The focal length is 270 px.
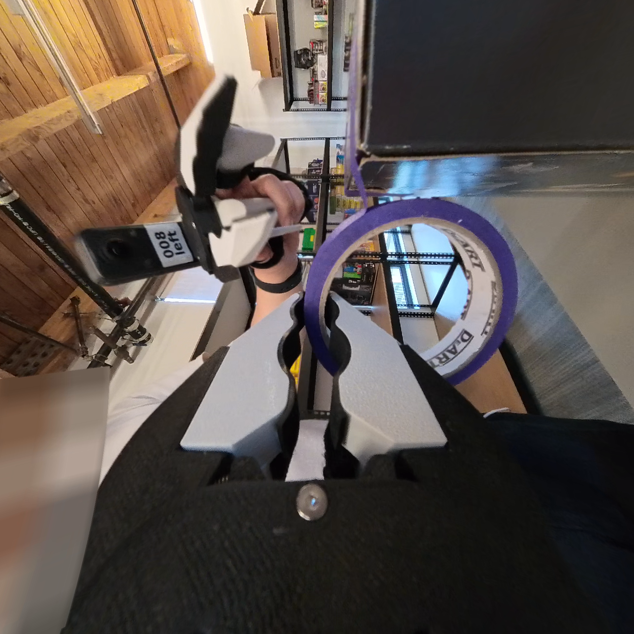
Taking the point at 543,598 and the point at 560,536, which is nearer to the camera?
the point at 543,598

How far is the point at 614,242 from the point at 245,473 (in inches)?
14.89

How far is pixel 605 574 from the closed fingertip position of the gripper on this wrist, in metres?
0.337

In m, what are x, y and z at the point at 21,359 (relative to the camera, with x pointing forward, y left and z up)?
(2.038, 2.263, -0.325)

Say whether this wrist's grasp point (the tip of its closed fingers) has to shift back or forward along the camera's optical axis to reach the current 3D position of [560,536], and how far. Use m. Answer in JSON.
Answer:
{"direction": "forward", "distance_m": 0.092}

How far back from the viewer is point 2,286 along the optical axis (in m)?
1.980

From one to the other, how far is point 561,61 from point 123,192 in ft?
13.226

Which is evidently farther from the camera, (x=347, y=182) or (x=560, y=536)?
(x=560, y=536)

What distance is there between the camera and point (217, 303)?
1725 millimetres

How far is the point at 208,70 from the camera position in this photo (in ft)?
13.018

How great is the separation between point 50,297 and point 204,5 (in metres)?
4.148

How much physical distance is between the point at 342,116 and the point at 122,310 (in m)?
4.389

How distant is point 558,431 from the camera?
326mm

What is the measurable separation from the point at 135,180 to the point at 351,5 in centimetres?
345.5

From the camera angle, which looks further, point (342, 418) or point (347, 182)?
point (347, 182)

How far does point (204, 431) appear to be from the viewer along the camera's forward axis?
0.067m

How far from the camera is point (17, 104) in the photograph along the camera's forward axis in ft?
6.677

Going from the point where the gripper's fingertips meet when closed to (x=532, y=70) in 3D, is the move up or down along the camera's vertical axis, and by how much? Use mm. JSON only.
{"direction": "up", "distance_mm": 58}

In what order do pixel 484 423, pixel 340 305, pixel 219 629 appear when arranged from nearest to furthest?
1. pixel 219 629
2. pixel 484 423
3. pixel 340 305

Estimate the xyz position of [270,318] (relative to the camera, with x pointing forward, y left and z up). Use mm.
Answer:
(110, 19, 0)

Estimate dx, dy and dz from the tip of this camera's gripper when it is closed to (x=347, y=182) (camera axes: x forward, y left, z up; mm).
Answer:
(12, -21, 71)

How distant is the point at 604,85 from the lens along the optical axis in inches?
3.04

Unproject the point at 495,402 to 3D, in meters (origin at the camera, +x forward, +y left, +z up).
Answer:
(1.485, -0.997, -0.477)

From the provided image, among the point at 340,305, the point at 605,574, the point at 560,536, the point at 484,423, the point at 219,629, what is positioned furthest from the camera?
the point at 560,536

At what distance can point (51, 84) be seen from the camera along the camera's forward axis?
2.263 metres

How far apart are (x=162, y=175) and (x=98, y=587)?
15.566ft

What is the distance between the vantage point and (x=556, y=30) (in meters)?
0.074
